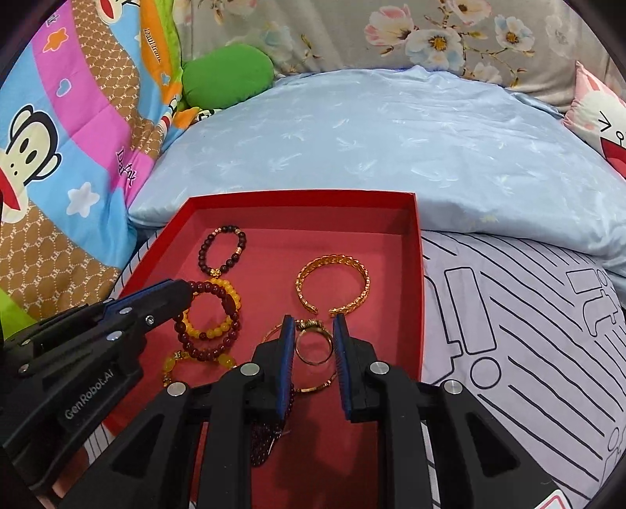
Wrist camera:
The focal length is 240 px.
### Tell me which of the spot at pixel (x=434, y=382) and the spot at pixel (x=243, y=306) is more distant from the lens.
Probably the spot at pixel (x=243, y=306).

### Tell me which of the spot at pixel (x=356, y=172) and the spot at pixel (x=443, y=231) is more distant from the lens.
Probably the spot at pixel (x=356, y=172).

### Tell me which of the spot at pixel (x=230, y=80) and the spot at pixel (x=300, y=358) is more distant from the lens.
Probably the spot at pixel (x=230, y=80).

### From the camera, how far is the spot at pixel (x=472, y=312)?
It's about 15.3 cm away.

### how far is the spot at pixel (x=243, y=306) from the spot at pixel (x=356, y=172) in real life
~17.2 cm

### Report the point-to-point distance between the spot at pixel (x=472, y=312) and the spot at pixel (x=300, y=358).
It comes to 13.3 cm.

